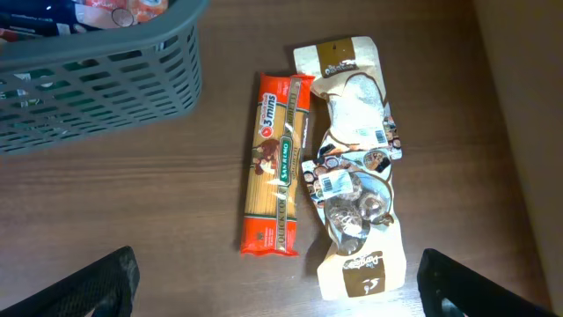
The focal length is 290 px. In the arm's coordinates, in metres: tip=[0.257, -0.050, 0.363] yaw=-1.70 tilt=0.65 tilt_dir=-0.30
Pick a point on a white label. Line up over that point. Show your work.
White label: pixel (335, 180)
Where the gripper would land: (250, 229)
Offset right in the picture ≈ 0.136 m
Offset up in the picture ≈ 0.075 m
Picture right, in the arm's axes = (cos(yaw), sin(yaw)) = (cos(-1.70), sin(-1.70)) = (-0.129, -0.992)
Picture up, in the arm's axes = (-sin(yaw), cos(yaw)) = (0.992, -0.129)
Move = offset right · picture right + offset up · picture up = 0.136 · (-0.129, -0.992) + 0.075 · (0.992, -0.129) = (0.057, -0.145) m
Target = tip + move = (0.257, -0.050) + (0.057, -0.145) = (0.314, -0.195) m
Distance to move = √(0.057² + (-0.145)²) = 0.156 m
Lined up to begin with (within 0.02 m)? 0.156 ≥ 0.02, so no
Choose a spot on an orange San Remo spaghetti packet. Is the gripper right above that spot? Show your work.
Orange San Remo spaghetti packet: pixel (280, 126)
Where the gripper would land: (250, 229)
Offset right in the picture ≈ 0.044 m
Offset up in the picture ≈ 0.160 m
Picture right, in the arm's axes = (cos(yaw), sin(yaw)) = (cos(-1.70), sin(-1.70)) = (-0.129, -0.992)
Picture up, in the arm's axes = (-sin(yaw), cos(yaw)) = (0.992, -0.129)
Move = offset right · picture right + offset up · picture up = 0.044 · (-0.129, -0.992) + 0.160 · (0.992, -0.129) = (0.153, -0.064) m
Target = tip + move = (0.257, -0.050) + (0.153, -0.064) = (0.410, -0.114) m
Distance to move = √(0.153² + (-0.064)²) = 0.166 m
Lined up (within 0.02 m)? 0.166 ≥ 0.02, so no
